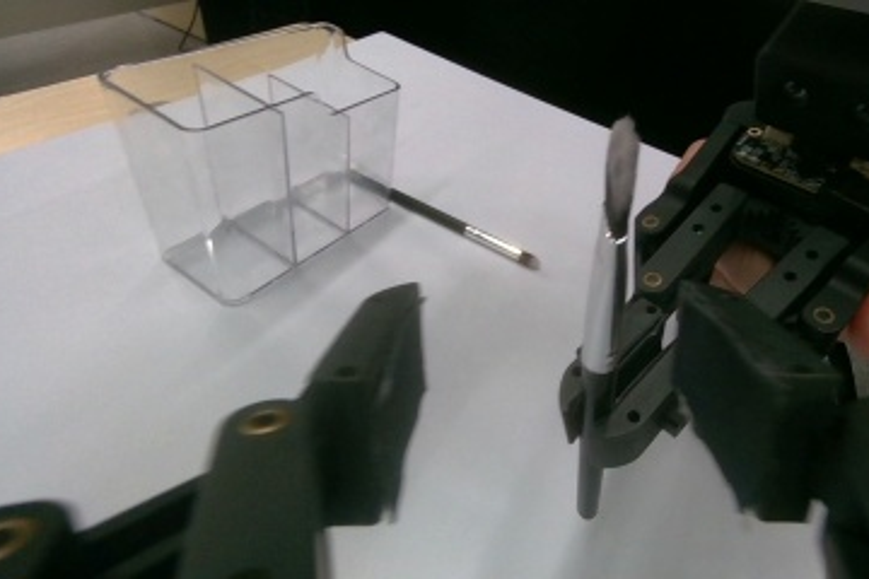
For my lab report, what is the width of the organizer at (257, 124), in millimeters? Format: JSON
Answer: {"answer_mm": 135}
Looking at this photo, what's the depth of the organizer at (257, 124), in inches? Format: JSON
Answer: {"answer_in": 8.6}
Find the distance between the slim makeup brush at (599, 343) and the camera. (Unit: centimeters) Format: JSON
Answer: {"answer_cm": 10.3}
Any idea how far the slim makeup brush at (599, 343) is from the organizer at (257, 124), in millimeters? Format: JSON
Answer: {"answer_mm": 187}
